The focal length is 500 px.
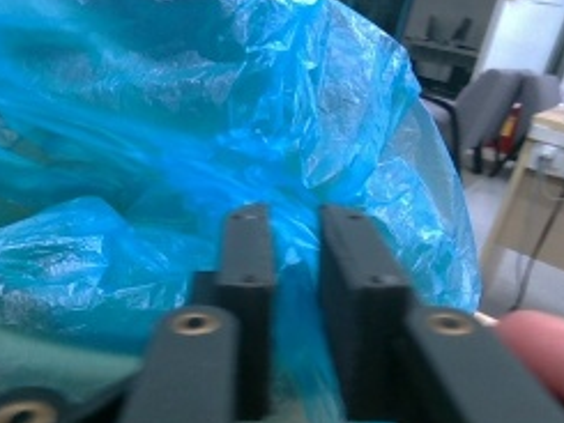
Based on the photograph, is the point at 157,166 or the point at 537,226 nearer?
the point at 157,166

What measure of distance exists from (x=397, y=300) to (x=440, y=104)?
3.557 meters

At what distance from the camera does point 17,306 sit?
0.100 metres

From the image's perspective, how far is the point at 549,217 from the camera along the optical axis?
5.093 ft

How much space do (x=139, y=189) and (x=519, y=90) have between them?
4.137m

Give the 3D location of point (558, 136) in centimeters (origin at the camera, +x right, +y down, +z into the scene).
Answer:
(79.2, -21.6, 148.6)

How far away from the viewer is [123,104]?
0.131 metres

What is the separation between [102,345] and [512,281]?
2321 millimetres

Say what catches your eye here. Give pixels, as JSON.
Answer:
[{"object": "blue film", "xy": [111, 113]}]

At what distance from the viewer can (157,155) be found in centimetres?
13.0

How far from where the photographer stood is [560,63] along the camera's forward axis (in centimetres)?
477.1

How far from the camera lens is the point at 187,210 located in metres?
0.128

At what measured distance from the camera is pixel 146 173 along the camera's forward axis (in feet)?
0.428

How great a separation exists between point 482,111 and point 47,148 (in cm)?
352.4

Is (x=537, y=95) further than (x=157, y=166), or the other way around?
(x=537, y=95)

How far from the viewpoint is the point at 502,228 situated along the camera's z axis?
5.426ft

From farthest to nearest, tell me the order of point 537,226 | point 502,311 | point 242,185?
1. point 502,311
2. point 537,226
3. point 242,185

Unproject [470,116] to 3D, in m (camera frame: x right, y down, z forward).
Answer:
(1.218, -0.620, 3.325)
